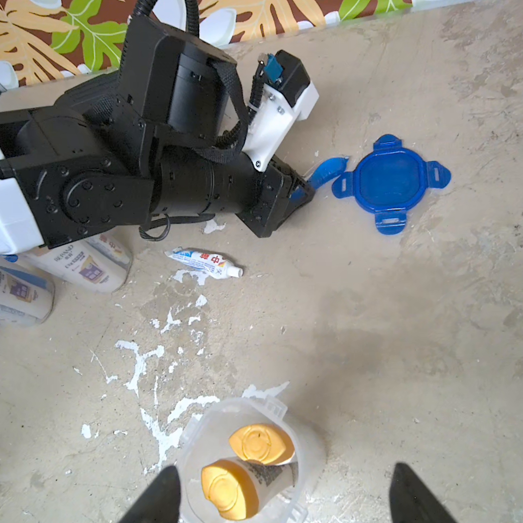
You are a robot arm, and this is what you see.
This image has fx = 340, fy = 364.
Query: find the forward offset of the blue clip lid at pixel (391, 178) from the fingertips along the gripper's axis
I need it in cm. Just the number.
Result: 35
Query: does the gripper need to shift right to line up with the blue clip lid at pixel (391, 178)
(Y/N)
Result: Y
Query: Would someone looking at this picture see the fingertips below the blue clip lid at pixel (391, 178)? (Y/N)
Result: Y
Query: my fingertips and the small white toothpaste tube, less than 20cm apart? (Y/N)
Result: N
